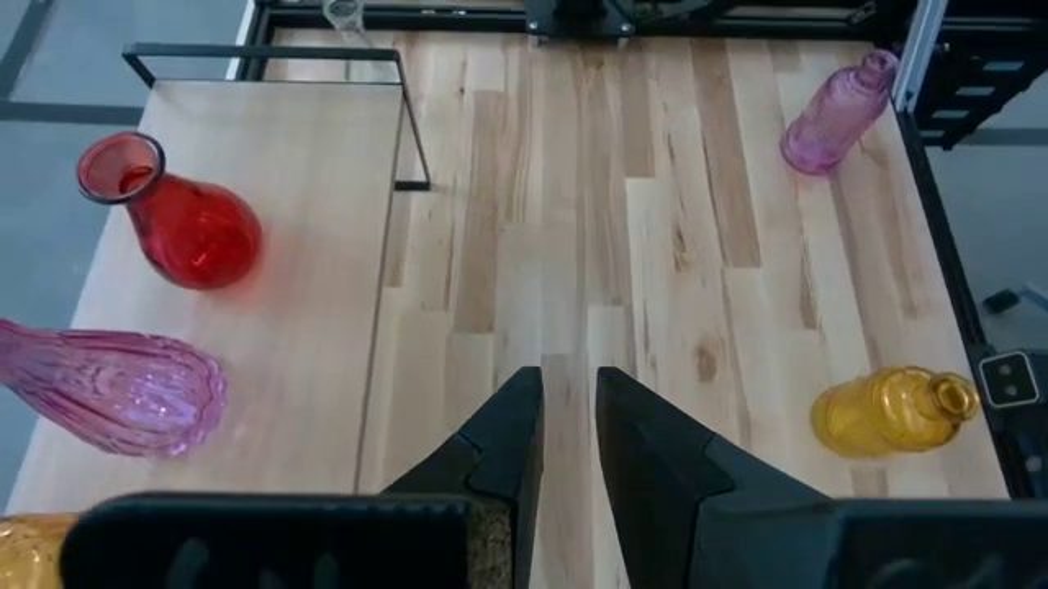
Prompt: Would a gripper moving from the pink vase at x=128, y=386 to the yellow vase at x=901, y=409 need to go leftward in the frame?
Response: no

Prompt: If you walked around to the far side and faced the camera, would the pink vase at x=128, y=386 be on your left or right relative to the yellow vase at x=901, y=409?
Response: right

